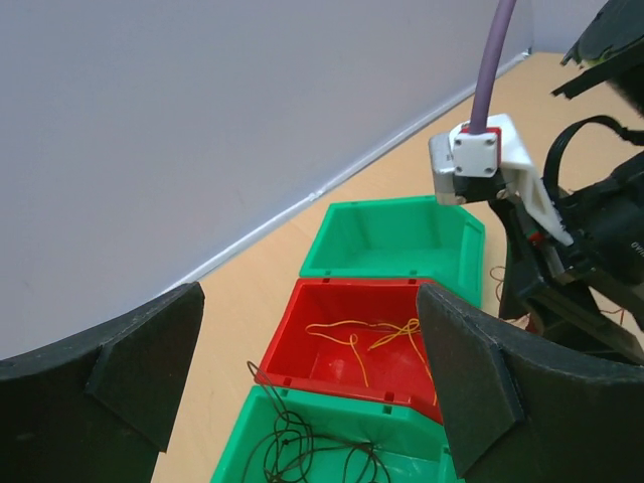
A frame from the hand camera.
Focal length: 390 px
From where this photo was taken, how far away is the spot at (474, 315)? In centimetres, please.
10.7

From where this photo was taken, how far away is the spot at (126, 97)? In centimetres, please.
47.3

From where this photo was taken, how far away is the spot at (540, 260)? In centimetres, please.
20.0

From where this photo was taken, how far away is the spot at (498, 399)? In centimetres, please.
8.4

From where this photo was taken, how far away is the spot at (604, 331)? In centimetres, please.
20.9

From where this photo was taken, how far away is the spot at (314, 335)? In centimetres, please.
42.4

